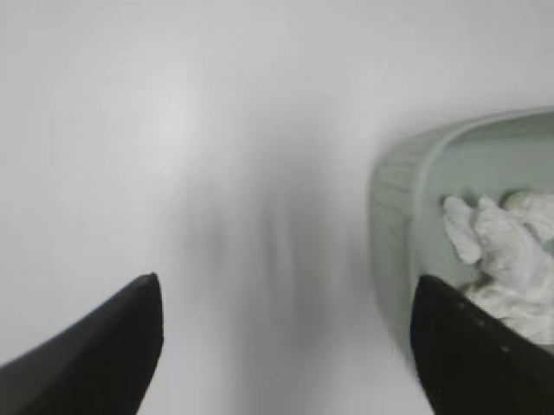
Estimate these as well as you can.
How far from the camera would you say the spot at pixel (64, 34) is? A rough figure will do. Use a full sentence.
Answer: From where the picture was taken, the spot at pixel (64, 34) is about 10 in away.
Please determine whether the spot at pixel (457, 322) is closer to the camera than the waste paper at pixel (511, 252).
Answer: Yes
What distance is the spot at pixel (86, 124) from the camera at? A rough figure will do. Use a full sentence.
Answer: Relative to the camera, the spot at pixel (86, 124) sits at a depth of 10 in.
